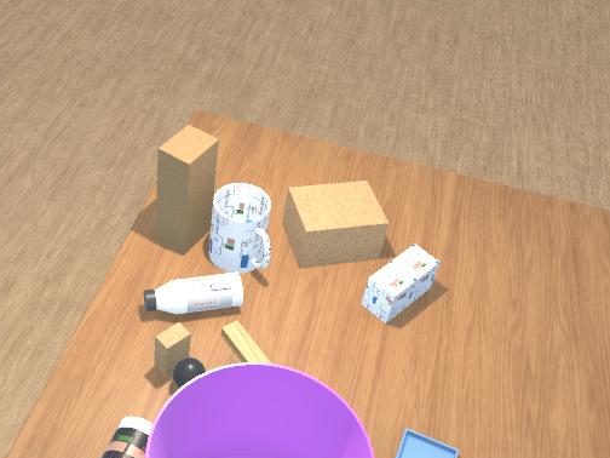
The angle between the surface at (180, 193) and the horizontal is 90°.
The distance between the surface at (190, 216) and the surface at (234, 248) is 0.078 m.
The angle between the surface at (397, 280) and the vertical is 90°.
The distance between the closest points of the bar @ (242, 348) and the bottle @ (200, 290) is 0.023 m.
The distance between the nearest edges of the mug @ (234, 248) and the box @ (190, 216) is 0.018 m.
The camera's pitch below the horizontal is 44°.
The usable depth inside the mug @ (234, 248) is 0.103 m.
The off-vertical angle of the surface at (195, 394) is 8°.
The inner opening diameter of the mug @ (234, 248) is 0.074 m.
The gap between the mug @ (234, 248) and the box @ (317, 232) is 0.046 m.
